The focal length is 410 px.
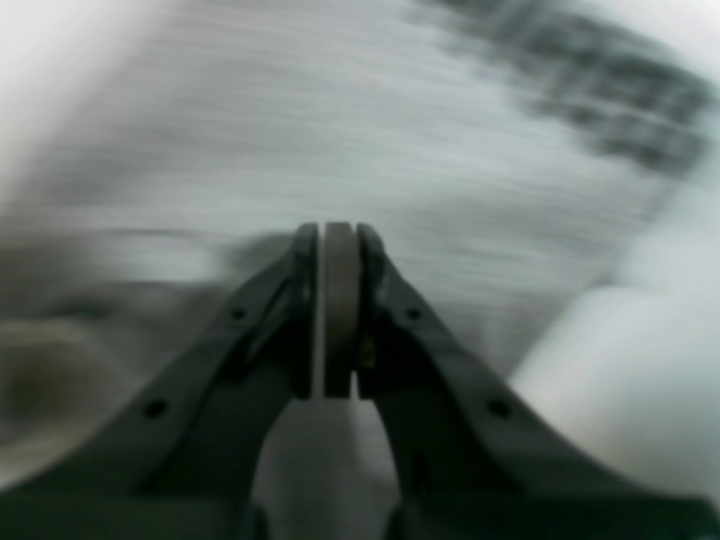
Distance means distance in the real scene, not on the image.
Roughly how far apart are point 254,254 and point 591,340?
125 mm

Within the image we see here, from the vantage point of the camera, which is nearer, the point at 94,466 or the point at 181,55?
the point at 94,466

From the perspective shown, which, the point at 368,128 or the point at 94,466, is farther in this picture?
the point at 368,128

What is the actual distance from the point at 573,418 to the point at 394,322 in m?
0.10

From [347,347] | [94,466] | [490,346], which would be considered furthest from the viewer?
[490,346]

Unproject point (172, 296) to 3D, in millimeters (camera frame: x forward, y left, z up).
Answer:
(150, 71, -10)

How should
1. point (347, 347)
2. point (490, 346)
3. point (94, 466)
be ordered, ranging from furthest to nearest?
point (490, 346), point (347, 347), point (94, 466)

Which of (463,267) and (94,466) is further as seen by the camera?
(463,267)

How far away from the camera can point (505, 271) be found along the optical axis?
0.15m

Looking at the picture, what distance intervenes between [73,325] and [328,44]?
15.1cm

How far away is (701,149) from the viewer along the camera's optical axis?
0.16 metres

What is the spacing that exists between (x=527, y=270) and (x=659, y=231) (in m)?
0.05

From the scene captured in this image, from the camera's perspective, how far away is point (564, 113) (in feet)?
0.54

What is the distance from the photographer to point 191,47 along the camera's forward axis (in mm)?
170

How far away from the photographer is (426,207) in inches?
6.16

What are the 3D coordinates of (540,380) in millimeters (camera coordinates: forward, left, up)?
(145, -62, -38)

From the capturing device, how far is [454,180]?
15.9cm

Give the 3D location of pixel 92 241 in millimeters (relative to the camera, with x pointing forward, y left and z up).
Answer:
(154, 106, 11)

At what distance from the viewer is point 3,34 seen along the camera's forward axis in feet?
0.58

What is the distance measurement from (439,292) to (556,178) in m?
0.06

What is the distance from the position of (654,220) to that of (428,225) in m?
0.08

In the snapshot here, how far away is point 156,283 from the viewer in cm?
15.1

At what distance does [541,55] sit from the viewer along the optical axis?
0.555ft
